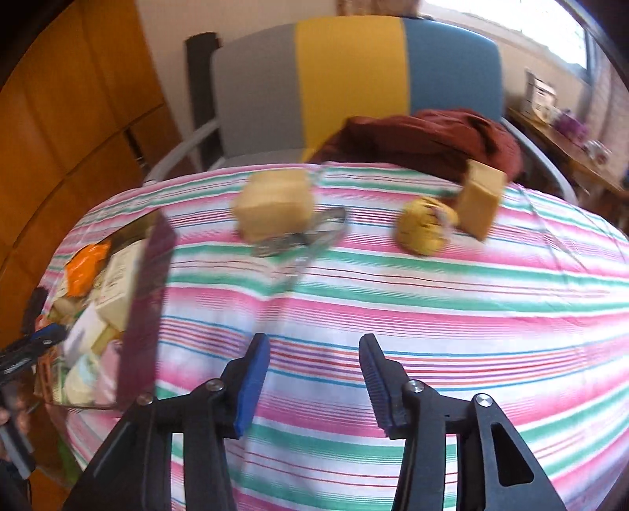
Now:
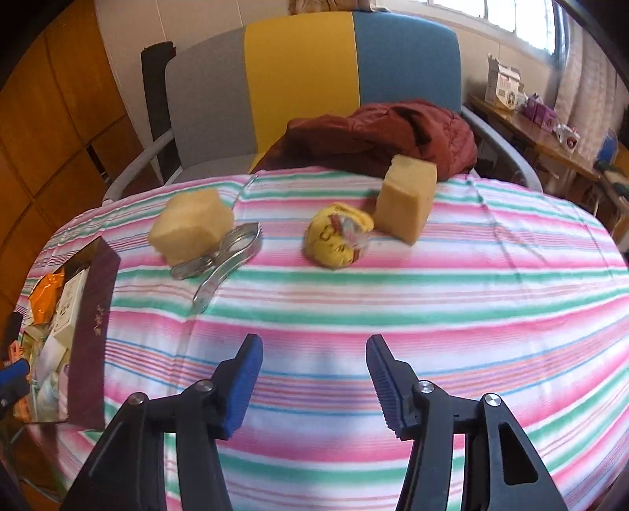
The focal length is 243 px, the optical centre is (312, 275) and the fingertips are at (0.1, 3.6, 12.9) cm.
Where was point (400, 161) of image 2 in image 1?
[477, 165]
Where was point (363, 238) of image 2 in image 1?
[448, 230]
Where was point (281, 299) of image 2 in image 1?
[377, 281]
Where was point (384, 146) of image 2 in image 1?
[457, 150]
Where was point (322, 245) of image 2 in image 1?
[421, 232]
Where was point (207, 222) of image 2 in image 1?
[300, 200]
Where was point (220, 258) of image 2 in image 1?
[309, 238]
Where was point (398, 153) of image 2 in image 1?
[470, 158]
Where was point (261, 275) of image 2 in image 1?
[354, 257]
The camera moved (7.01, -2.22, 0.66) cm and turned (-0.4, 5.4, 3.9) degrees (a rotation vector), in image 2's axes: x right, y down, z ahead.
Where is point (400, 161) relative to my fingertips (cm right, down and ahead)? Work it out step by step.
Match in image 1: (477, 165)
Lens distortion: too large to triangulate
Depth by eye ≈ 22.6 cm
Right of the camera ≈ 9.3 cm
Down from the camera ≈ -12.1 cm
From the fingertips = (right, down, depth) − fingertips = (9.3, -12.1, 22.6) − (0.1, 3.6, 12.9) = (9.2, -15.7, 9.7) cm
Between the fingers? no
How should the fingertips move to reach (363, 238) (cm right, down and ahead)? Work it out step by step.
Match in image 1: (448, 230)
Lens distortion: too large to triangulate
Depth by eye ≈ 22.6 cm
Right of the camera ≈ 4.8 cm
Down from the camera ≈ -3.6 cm
From the fingertips = (right, down, depth) − fingertips = (4.8, -3.6, 22.6) − (0.1, 3.6, 12.9) = (4.7, -7.2, 9.7) cm
Between the fingers? no
